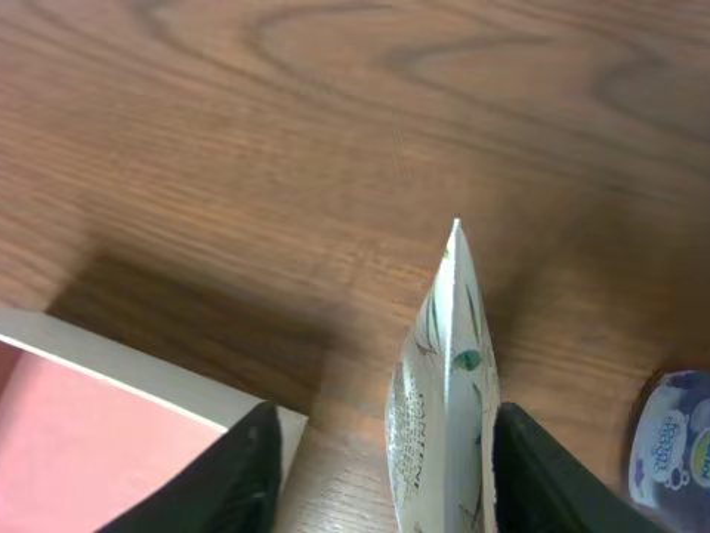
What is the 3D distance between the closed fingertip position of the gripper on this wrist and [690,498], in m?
0.157

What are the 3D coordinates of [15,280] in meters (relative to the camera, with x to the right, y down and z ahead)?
(-0.221, 0.009, 0.327)

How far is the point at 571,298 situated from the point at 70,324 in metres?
0.306

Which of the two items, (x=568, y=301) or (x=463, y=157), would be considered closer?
(x=568, y=301)

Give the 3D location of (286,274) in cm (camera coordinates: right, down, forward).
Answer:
(-4.2, 0.5, 30.0)

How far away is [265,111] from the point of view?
1.073 feet

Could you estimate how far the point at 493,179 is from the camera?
292 millimetres

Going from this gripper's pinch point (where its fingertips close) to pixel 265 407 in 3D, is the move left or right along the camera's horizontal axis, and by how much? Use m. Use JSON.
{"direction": "left", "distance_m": 0.023}

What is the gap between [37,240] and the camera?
332 mm

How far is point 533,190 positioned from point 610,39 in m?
0.117

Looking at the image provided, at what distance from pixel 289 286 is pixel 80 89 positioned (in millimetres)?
216

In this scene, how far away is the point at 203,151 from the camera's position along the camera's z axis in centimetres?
32.7

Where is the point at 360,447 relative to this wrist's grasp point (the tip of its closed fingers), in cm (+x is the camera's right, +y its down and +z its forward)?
(-0.3, 6.7, 17.5)

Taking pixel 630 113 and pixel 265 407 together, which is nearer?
pixel 265 407

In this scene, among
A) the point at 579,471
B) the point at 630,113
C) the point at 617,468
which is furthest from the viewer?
the point at 630,113

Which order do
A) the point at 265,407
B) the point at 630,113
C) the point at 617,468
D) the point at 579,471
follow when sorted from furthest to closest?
1. the point at 630,113
2. the point at 617,468
3. the point at 265,407
4. the point at 579,471

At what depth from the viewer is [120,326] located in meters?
0.309

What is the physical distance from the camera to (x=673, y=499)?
18.6cm

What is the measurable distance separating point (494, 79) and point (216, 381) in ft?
0.845

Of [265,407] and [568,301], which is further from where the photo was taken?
[568,301]

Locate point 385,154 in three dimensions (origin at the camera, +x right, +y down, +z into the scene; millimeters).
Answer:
(20, -71, 307)

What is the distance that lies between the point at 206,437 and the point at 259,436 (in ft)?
0.740

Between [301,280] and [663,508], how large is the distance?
0.707 feet

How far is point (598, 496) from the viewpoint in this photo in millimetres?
58

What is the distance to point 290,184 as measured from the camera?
1.025 ft

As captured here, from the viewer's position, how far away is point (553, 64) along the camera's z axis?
0.302 meters

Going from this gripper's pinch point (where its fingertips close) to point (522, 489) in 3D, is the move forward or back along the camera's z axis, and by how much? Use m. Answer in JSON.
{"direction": "back", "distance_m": 0.021}
